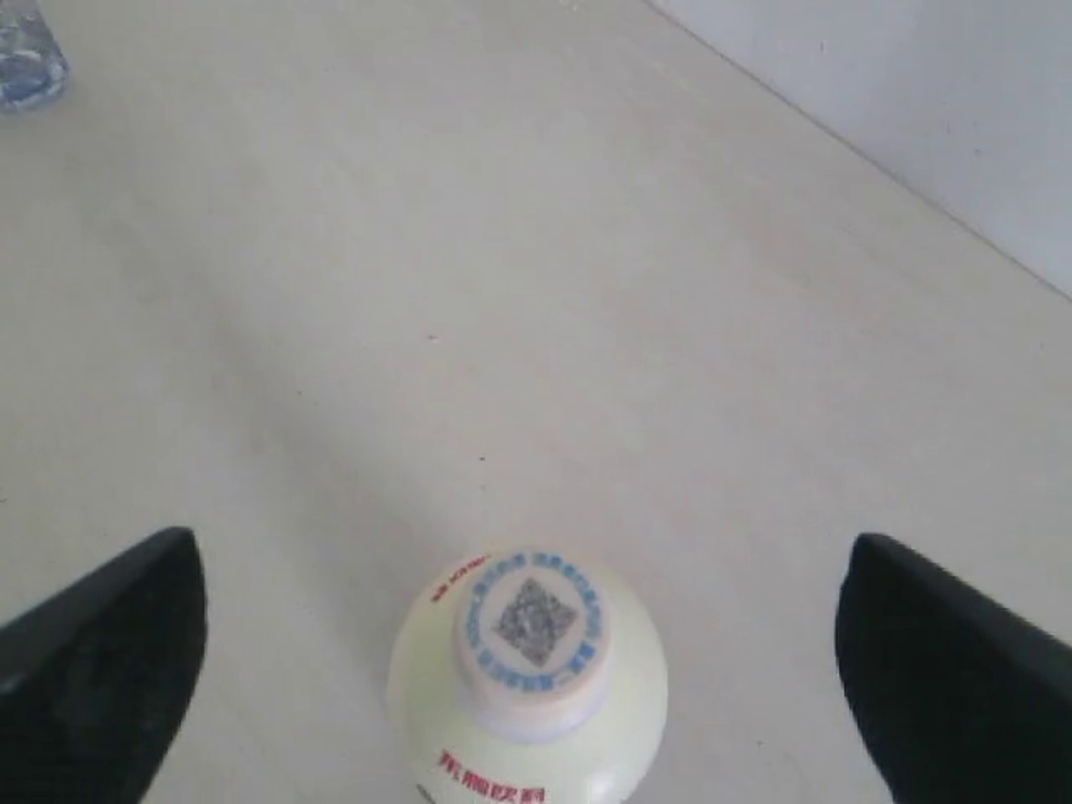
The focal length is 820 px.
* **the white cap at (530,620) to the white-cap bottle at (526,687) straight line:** 1 cm.
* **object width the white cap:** 3 cm.
